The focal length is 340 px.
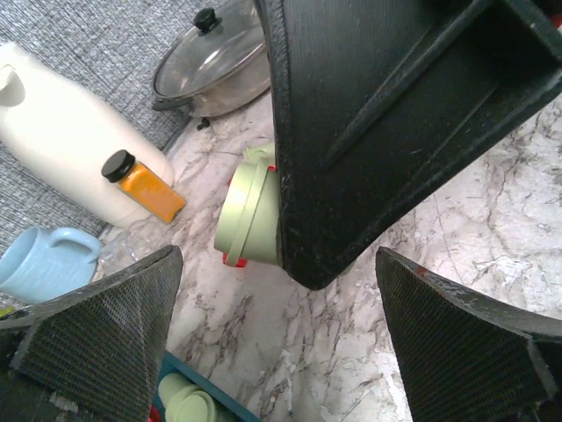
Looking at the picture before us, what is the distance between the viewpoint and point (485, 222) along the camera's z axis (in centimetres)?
27.4

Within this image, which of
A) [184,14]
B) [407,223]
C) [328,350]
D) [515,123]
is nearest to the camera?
[515,123]

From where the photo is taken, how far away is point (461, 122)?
0.273ft

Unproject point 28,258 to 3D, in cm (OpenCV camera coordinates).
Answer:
(-31.0, 5.6, 41.8)

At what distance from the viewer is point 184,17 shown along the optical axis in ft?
2.149

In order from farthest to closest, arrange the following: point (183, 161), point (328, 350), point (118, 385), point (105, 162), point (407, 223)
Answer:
point (183, 161) > point (105, 162) > point (407, 223) > point (328, 350) > point (118, 385)

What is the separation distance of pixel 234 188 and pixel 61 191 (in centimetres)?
45.5

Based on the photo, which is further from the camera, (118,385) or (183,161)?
(183,161)

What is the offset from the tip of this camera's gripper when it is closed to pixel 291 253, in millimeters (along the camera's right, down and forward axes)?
(9, -6, -54)

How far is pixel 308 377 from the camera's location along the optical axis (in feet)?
0.895

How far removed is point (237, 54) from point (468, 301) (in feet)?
2.095

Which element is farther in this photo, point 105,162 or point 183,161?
point 183,161

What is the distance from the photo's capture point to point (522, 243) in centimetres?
25.4

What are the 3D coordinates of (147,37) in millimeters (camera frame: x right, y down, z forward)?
(-239, -313, 610)

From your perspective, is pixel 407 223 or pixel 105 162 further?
pixel 105 162

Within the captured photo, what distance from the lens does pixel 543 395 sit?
0.056 m

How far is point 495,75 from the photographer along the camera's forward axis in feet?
0.256

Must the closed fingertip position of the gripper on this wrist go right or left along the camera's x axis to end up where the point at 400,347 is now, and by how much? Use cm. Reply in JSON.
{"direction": "right", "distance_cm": 4.8}

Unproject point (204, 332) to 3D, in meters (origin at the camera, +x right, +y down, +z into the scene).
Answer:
(-0.077, 0.121, 0.345)

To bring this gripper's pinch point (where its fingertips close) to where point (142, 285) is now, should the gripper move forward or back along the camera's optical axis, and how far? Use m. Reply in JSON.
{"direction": "back", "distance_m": 0.037}

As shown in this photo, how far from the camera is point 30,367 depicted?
6.4 cm

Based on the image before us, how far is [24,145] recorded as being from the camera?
392 millimetres

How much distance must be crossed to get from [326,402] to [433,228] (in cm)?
16.5

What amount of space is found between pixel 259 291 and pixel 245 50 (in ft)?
1.532

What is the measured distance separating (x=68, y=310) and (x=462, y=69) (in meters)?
0.108

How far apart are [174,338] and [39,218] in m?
0.342

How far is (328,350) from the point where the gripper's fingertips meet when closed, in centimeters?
16.4
